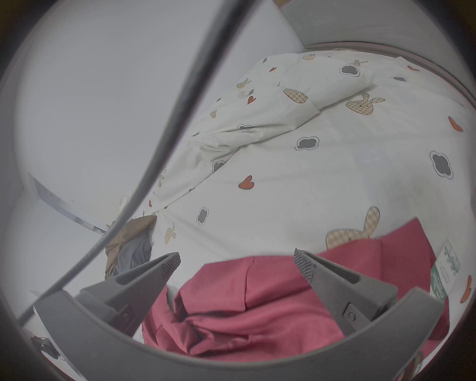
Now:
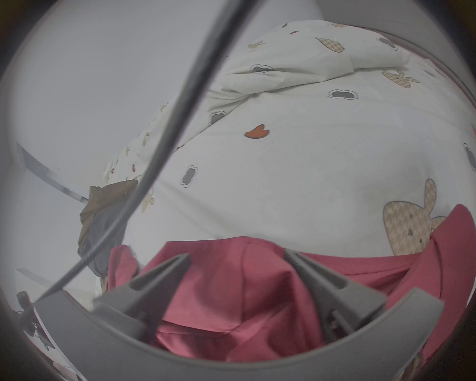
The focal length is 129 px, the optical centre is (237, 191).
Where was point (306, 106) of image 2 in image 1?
[279, 158]
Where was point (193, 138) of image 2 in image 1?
[202, 183]
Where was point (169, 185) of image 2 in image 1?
[187, 222]
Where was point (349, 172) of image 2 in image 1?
[302, 212]
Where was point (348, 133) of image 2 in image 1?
[305, 181]
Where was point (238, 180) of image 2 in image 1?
[236, 220]
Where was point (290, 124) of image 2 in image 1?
[268, 176]
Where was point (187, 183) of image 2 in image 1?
[201, 221]
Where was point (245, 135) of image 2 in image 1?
[239, 186]
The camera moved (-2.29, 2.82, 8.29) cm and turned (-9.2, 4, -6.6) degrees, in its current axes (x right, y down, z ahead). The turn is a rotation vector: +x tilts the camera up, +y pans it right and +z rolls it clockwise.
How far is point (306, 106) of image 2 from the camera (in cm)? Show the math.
Match in image 1: (279, 158)
Lens distortion: too large to triangulate
Depth ~ 14.7 cm
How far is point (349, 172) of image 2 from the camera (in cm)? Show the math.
Match in image 1: (302, 212)
Lens distortion: too large to triangulate
Depth ~ 9.1 cm
